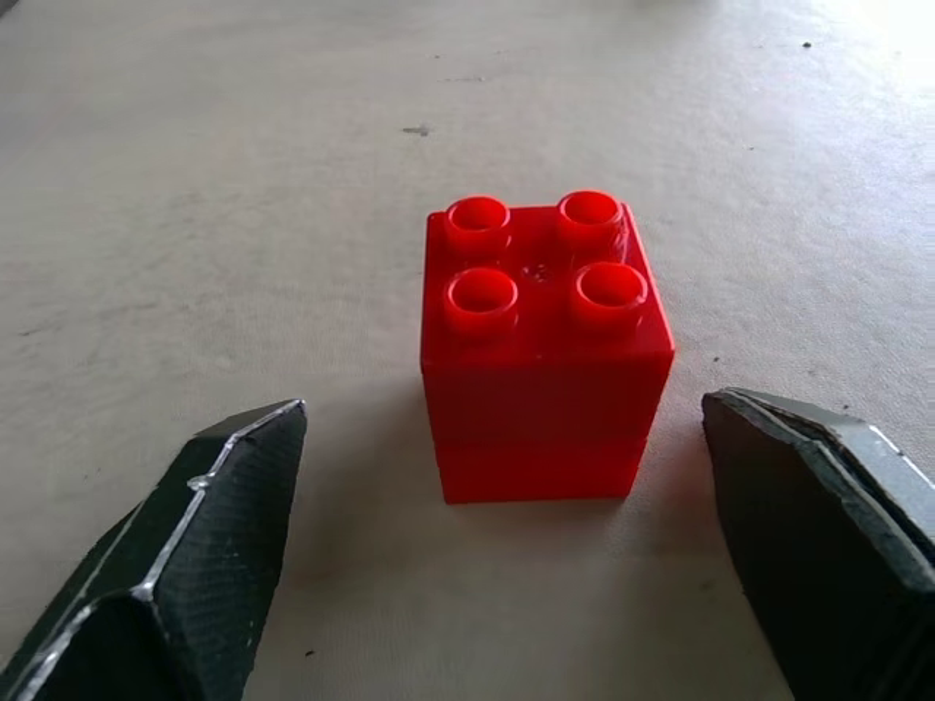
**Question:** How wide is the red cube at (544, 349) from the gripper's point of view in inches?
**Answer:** 1.3 inches.

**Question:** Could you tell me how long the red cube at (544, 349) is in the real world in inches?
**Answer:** 1.9 inches.

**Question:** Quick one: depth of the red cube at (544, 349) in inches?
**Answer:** 3.0 inches.

